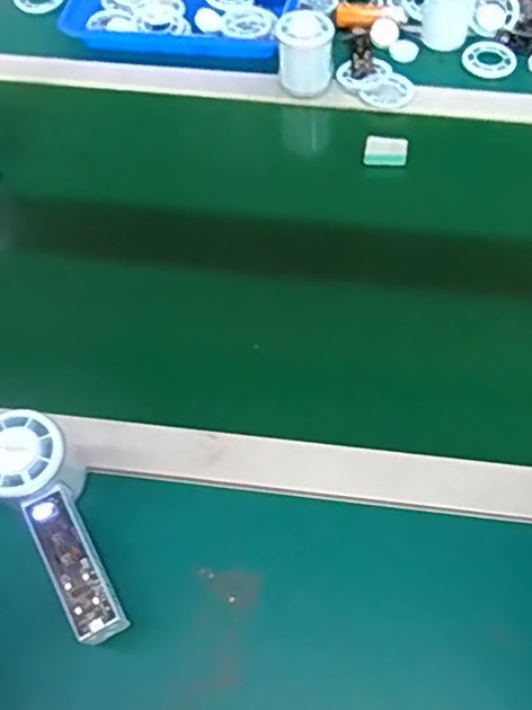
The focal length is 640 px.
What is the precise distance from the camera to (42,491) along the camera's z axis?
1.322ft

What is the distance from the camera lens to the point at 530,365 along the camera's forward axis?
0.571m

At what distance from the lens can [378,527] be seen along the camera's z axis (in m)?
0.412

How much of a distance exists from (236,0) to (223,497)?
2.037 ft

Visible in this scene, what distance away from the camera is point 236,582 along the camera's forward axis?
0.407 metres

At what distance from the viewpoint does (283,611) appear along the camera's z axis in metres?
0.388

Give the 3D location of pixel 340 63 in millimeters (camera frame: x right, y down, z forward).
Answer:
(84, -311, 735)

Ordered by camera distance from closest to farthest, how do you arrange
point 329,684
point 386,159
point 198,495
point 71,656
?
1. point 329,684
2. point 71,656
3. point 198,495
4. point 386,159

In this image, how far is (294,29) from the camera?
67.7 cm

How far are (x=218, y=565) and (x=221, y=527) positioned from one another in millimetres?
28

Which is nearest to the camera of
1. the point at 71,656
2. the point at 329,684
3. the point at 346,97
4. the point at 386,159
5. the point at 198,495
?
the point at 329,684

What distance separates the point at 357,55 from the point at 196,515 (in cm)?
54.5

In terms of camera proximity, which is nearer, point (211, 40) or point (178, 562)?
point (178, 562)

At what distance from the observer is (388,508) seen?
424 millimetres

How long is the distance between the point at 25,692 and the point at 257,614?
0.155m

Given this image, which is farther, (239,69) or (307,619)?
(239,69)

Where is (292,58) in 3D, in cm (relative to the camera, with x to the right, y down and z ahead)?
(3.0, -29.5, 68.9)

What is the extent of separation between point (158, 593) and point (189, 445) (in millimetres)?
108

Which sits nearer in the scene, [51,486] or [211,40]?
[51,486]

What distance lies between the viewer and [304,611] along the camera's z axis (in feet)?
1.261

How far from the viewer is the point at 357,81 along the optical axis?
710mm

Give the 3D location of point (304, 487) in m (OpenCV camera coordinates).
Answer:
(0.028, 0.096, 0.446)

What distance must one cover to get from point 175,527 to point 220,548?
3.5 cm
